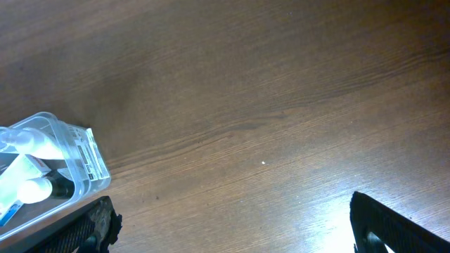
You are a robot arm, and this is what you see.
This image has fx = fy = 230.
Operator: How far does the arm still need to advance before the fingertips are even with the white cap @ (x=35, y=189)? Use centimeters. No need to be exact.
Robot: Approx. 15 cm.
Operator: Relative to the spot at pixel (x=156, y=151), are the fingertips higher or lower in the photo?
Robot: In the photo, the fingertips appear lower than the spot at pixel (x=156, y=151).
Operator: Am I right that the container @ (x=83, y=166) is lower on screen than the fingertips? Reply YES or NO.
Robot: NO.
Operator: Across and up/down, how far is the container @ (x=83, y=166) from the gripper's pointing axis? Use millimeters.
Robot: It's 204 mm left and 119 mm down.
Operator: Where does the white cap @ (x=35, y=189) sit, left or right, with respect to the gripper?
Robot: Left!
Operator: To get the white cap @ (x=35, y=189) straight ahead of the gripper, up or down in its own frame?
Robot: Shift down.
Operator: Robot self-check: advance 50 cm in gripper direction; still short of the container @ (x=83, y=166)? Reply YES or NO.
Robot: NO
